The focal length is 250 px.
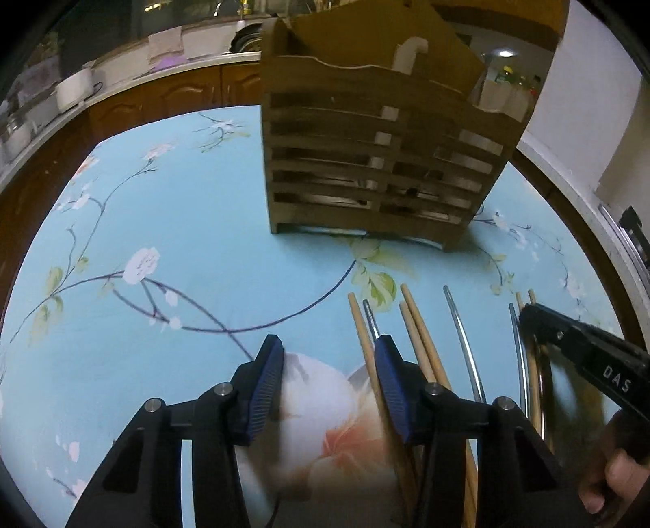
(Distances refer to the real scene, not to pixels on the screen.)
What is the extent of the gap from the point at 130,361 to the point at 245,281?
0.085 metres

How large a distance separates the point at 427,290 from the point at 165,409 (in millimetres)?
153

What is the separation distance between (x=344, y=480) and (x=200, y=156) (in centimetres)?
29.1

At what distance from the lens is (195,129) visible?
10.14 inches

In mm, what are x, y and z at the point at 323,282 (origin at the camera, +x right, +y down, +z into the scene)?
(-3, 3, 147)

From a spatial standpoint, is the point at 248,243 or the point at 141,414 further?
the point at 248,243

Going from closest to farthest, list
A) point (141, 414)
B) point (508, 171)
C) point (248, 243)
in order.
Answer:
point (141, 414)
point (248, 243)
point (508, 171)

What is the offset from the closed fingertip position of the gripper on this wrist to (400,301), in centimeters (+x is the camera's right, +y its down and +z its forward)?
(4.3, -2.0, 1.5)

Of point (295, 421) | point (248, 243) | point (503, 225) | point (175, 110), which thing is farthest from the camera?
point (175, 110)

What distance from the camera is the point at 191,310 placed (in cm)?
12.5

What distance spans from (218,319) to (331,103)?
12.8 centimetres

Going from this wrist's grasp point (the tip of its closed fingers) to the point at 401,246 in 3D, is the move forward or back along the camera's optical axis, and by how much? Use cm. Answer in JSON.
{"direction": "forward", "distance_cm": 4.1}

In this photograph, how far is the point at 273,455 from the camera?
9.0cm

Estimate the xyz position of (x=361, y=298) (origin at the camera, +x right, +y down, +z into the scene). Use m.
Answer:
(0.019, 0.013, 0.143)

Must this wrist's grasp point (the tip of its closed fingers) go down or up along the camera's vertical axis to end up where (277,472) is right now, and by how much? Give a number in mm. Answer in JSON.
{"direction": "down", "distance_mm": 53}

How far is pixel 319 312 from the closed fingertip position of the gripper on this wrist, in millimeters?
17

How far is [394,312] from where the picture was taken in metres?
0.140

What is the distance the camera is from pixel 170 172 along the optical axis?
0.198 metres

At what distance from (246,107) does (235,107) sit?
0.022m

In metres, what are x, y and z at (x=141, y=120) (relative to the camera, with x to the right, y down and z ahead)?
(-0.835, -0.696, 0.708)

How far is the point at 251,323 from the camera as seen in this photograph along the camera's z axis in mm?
126

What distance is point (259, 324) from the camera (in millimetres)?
127

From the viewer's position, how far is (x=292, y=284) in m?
0.143

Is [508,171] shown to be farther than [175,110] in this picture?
No

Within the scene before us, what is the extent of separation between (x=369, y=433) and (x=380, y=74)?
0.568 feet

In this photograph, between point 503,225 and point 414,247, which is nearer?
point 414,247

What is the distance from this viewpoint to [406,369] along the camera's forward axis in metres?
0.088
